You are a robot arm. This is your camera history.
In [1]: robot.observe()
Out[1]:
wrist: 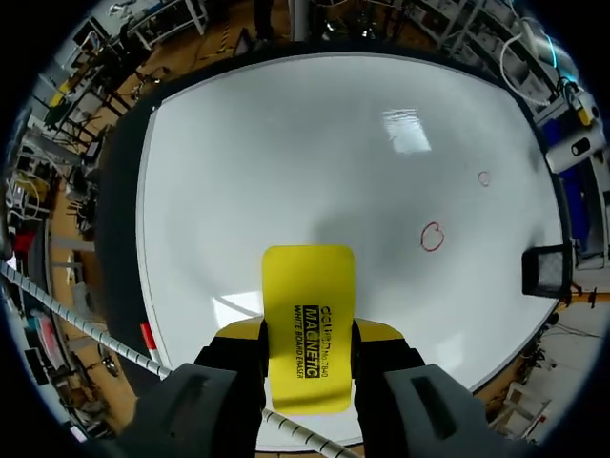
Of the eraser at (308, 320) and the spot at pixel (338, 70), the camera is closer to the eraser at (308, 320).
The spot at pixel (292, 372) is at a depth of 9 centimeters.
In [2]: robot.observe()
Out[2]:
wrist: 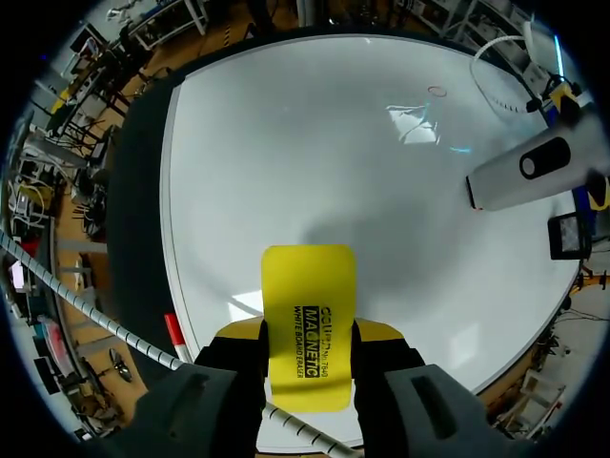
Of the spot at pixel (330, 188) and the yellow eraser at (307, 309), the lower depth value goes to the yellow eraser at (307, 309).
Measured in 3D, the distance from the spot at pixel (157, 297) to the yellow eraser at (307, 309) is 19 centimeters.
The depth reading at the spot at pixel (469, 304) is 16 centimeters.
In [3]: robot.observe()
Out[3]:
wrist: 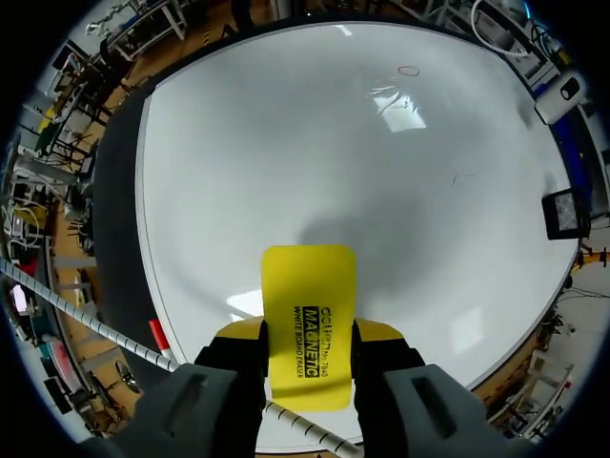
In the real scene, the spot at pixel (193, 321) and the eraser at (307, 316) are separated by 14 centimeters, point to point.
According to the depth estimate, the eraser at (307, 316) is 9 centimeters from the camera.
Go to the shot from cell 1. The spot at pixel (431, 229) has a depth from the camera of 19 centimeters.
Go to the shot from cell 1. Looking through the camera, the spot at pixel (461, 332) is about 18 centimeters away.
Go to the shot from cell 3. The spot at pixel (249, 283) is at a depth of 16 centimeters.
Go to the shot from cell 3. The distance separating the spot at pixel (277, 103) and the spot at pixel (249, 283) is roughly 18 centimeters.
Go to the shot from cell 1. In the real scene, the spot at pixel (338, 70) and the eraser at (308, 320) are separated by 32 centimeters, point to point.
